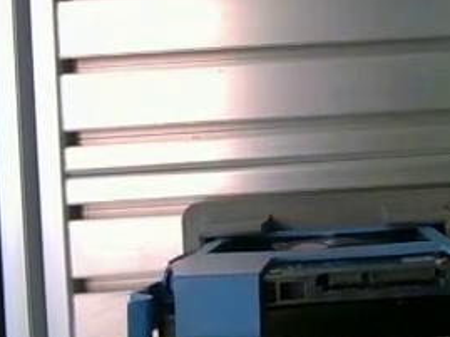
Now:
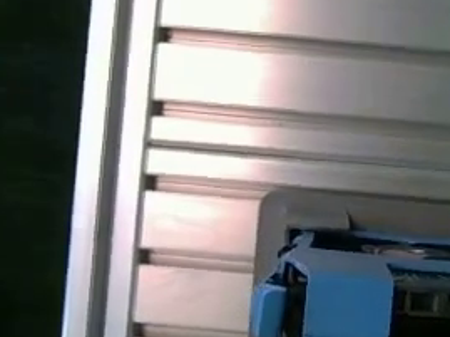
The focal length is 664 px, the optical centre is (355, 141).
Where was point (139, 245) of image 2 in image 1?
[71, 275]
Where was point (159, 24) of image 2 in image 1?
[60, 56]
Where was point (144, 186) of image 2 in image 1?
[69, 217]
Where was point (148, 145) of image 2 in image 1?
[66, 176]
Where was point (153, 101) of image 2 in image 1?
[64, 132]
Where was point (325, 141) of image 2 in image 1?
[239, 147]
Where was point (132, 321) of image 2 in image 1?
out of view
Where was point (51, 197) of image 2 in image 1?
hidden
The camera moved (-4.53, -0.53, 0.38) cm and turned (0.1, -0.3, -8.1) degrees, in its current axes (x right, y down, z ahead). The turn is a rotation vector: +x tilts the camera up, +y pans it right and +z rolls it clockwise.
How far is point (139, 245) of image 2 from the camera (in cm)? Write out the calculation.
In image 1: (71, 275)
Lens distortion: small
Without the rotation = (71, 275) rotated by (-0.1, 0.3, 8.1) degrees = (59, 235)
Disparity in x = 59 − 139 = -80 px
Pixels from centre = 59 − 355 = -296 px
Depth = (focal length × move right − pixels from centre × move ahead) / disparity = (664 × (-4.53) − (-296) × 0.38) / (-80) = (-3007.92 − (-112.48)) / (-80) = -2895.44 / (-80) = 36.2 cm
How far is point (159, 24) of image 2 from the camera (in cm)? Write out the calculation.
In image 1: (60, 56)
Lens distortion: small
Without the rotation = (60, 56) rotated by (-0.1, 0.3, 8.1) degrees = (79, 17)
Disparity in x = 79 − 159 = -80 px
Pixels from centre = 79 − 355 = -276 px
Depth = (focal length × move right − pixels from centre × move ahead) / disparity = (664 × (-4.53) − (-276) × 0.38) / (-80) = (-3007.92 − (-104.88)) / (-80) = -2903.04 / (-80) = 36.3 cm
